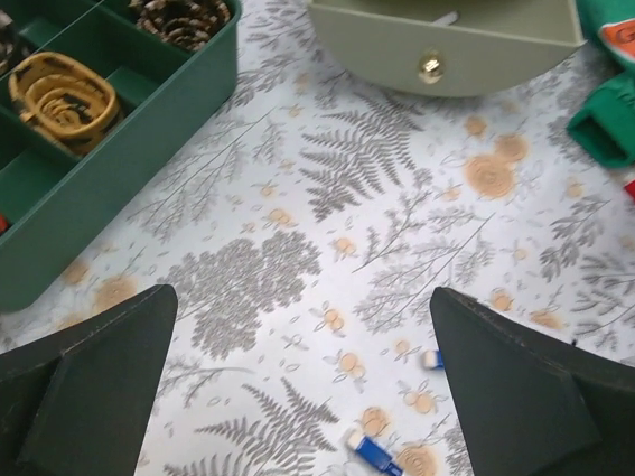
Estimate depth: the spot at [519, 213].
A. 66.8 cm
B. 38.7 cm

B

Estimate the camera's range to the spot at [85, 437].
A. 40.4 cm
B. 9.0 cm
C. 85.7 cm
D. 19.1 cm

B

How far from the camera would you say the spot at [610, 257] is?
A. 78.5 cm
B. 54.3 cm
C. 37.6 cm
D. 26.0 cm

C

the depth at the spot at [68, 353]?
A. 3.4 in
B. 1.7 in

A

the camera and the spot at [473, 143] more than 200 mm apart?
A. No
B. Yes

B

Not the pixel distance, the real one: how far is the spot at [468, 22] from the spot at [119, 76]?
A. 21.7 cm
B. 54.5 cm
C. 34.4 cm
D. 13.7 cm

C

